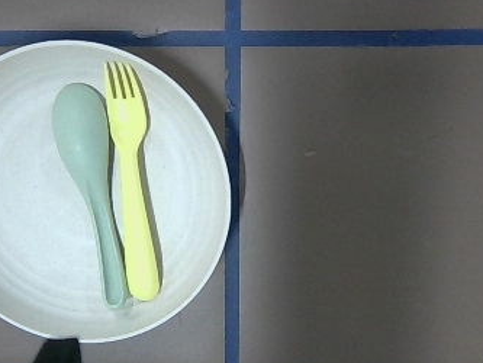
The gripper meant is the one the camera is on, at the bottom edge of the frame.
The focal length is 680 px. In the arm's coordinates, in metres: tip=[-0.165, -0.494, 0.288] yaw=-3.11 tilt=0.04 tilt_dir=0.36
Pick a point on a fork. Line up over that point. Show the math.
Fork: at (122, 83)
Where the gripper would land: (280, 151)
Gap right in the image ≈ -0.099 m
Gap up in the image ≈ 0.046 m
Image right, in the arm's axes = (cos(yaw), sin(yaw)) = (cos(-3.11), sin(-3.11)) = (-1.000, -0.032)
Image up, in the arm's axes = (-sin(yaw), cos(yaw)) = (0.032, -1.000)
Move = gap right * image right + gap up * image up = -0.099 * (-1.000, -0.032) + 0.046 * (0.032, -1.000) = (0.100, -0.043) m
Target = tip + move = (-0.165, -0.494) + (0.100, -0.043) = (-0.065, -0.537) m
Distance to move = sqrt(0.100^2 + (-0.043)^2) = 0.109 m
Lined up to begin with (within 0.02 m)? 0.109 >= 0.02, so no
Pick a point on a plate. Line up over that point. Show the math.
Plate: at (9, 217)
Where the gripper would land: (280, 151)
Gap right in the image ≈ -0.184 m
Gap up in the image ≈ -0.043 m
Image right, in the arm's axes = (cos(yaw), sin(yaw)) = (cos(-3.11), sin(-3.11)) = (-1.000, -0.032)
Image up, in the arm's axes = (-sin(yaw), cos(yaw)) = (0.032, -1.000)
Move = gap right * image right + gap up * image up = -0.184 * (-1.000, -0.032) + (-0.043) * (0.032, -1.000) = (0.183, 0.049) m
Target = tip + move = (-0.165, -0.494) + (0.183, 0.049) = (0.018, -0.445) m
Distance to move = sqrt(0.183^2 + 0.049^2) = 0.189 m
Lined up to begin with (within 0.02 m)? 0.189 >= 0.02, so no
